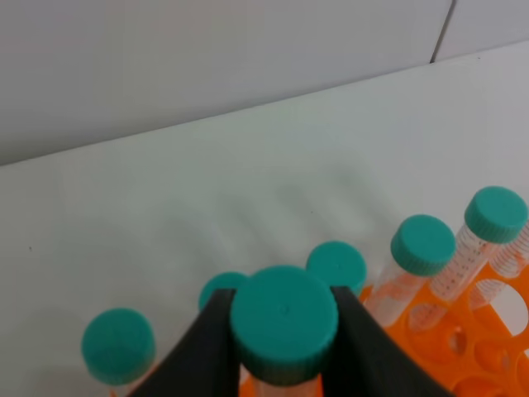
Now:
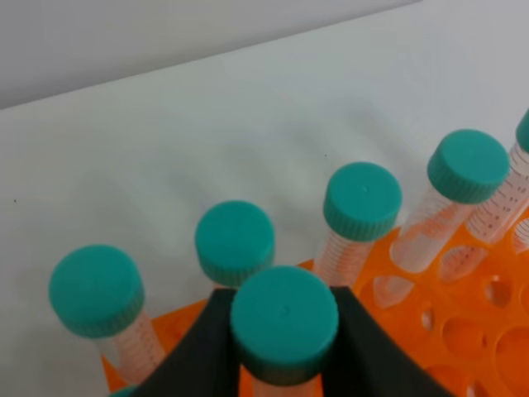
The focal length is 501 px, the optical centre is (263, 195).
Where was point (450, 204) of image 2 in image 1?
[408, 275]
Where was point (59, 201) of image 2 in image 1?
[68, 246]
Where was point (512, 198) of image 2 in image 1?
[463, 267]
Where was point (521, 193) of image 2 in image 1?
[471, 262]
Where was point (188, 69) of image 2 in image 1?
[189, 125]
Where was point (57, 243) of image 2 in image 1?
[65, 286]
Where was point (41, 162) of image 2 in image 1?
[53, 209]
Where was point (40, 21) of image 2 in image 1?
[58, 82]
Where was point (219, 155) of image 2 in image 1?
[215, 207]
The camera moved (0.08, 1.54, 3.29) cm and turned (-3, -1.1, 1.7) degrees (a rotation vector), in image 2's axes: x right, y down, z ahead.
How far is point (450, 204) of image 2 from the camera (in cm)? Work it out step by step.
Same point in image 1: (408, 275)
Lens distortion: small
Corrected for the turn = (408, 275) rotated by (3, 1.1, -1.7) degrees = (419, 244)
Shift in y = 244 − 204 = 40 px
Pixels from centre = 244 − 195 = 49 px
Depth = (focal length × move down − pixels from centre × move ahead) ÷ shift = (501 × 1.54 − 49 × 3.29) ÷ 40 = (771.54 − 161.21) ÷ 40 = 610.33 ÷ 40 = 15.3 cm
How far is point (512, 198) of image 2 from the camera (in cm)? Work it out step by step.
Same point in image 1: (463, 267)
Lens distortion: small
Corrected for the turn = (463, 267) rotated by (3, 1.1, -1.7) degrees = (475, 235)
Shift in x = 475 − 512 = -37 px
Pixels from centre = 475 − 263 = 212 px
Depth = (focal length × move right − pixels from centre × move ahead) ÷ shift = (501 × 0.08 − 212 × 3.29) ÷ (-37) = (40.08 − 697.48) ÷ (-37) = -657.4 ÷ (-37) = 17.8 cm
